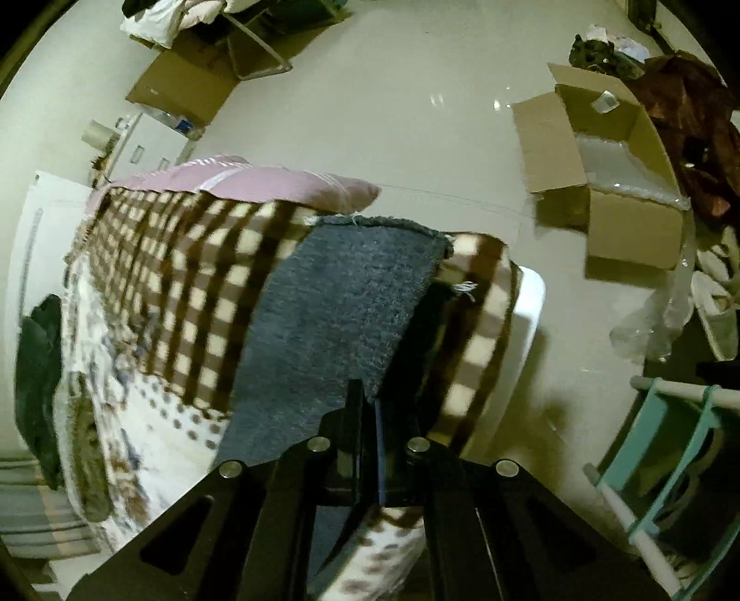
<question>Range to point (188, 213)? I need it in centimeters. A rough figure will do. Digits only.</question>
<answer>26</answer>
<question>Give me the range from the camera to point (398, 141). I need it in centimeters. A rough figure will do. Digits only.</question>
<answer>82</answer>
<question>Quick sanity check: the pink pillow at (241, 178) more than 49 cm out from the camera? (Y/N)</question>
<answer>N</answer>
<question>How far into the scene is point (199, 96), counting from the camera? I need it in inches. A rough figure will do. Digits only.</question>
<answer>42</answer>
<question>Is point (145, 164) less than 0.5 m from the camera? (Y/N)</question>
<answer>N</answer>
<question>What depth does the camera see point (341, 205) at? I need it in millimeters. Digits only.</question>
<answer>303</answer>
